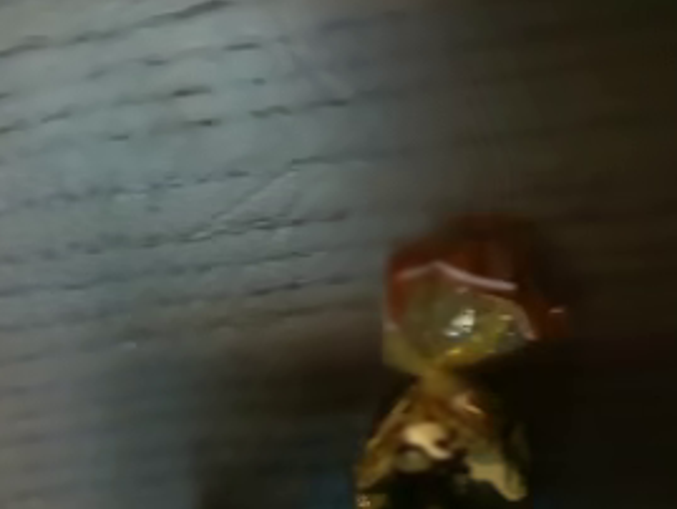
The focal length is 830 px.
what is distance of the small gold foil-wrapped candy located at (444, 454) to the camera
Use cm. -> ~9.1 centimetres
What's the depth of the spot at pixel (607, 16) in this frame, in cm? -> ~9.0 centimetres
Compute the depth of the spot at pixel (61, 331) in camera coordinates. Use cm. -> ~10.6 centimetres
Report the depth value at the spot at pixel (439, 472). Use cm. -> ~9.1 centimetres
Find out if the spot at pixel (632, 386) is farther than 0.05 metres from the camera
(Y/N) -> Y
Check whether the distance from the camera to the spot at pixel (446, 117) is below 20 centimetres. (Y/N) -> Y
